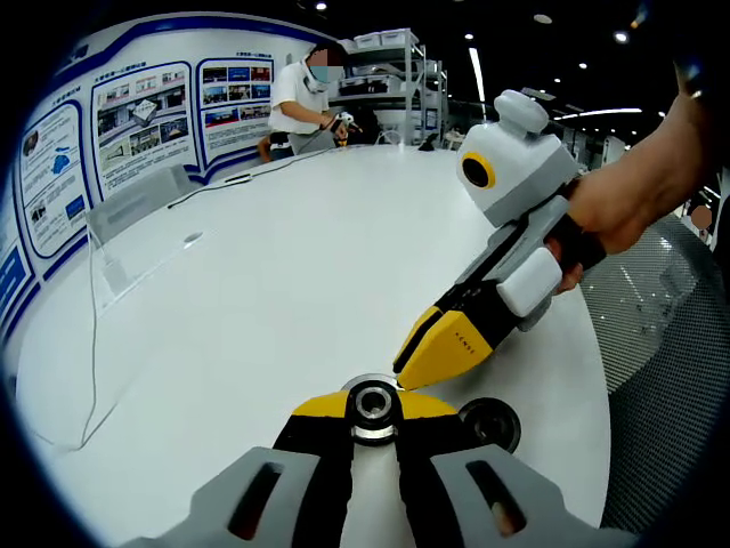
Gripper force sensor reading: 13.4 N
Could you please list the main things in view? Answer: Grippers, ring-shaped parts, white table, people, wall posters, shelves, cable
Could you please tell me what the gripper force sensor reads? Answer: 13.4 N
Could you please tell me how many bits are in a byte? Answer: Eight bits
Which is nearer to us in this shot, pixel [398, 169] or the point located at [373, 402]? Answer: point located at [373, 402]
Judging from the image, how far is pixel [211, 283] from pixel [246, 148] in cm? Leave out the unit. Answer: 241.8
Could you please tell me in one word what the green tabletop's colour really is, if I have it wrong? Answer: White
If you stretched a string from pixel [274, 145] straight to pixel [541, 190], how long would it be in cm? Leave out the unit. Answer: 160.7
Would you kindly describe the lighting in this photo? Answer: The table is brightly lit, while the ceiling in the background is dark with scattered lights.
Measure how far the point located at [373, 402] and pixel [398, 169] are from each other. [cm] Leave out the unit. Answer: 70.4
